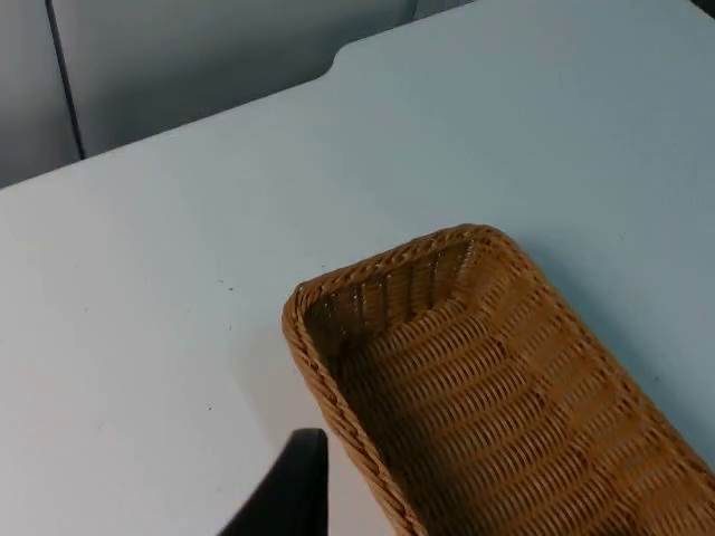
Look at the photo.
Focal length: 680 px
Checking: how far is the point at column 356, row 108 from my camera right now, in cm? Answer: Somewhere near 67.6 centimeters.
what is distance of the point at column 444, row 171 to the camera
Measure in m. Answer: 0.646 meters.
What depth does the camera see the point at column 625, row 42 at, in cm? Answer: The point at column 625, row 42 sits about 82.0 centimeters away.
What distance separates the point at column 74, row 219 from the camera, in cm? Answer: Roughly 54.5 centimeters.
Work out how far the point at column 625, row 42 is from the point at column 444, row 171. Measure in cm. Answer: It comes to 34.3 centimeters.
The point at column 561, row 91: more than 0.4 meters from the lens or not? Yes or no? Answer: yes
